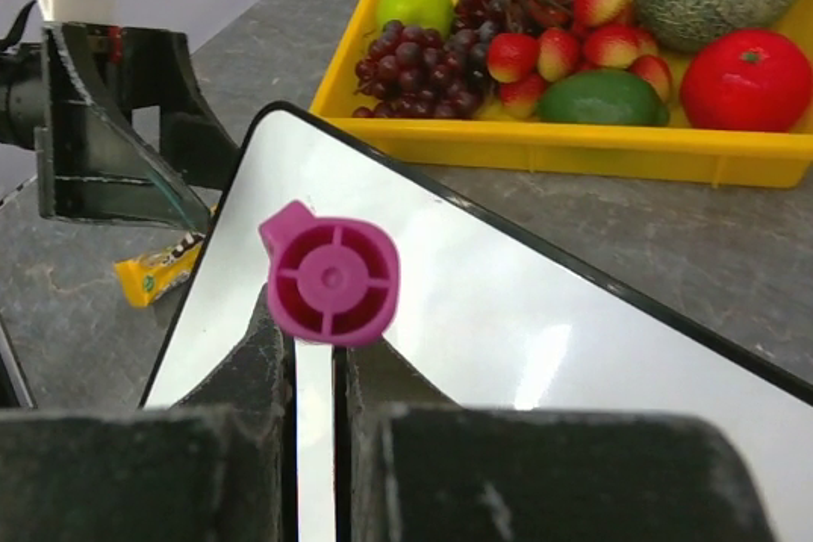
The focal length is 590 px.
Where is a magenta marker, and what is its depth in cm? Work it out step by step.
Position in the image: (333, 273)
Endpoints: (270, 266), (399, 286)
Size in the image = √((399 − 270)² + (286 − 266)²) = 131 px
Real size ≈ 1.8 cm
Distance from the camera = focal length × real size / size in the image = 590 × 1.8 / 131 = 8.1 cm
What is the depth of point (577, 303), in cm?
22.1
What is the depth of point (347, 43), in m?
0.547
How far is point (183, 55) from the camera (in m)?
0.384
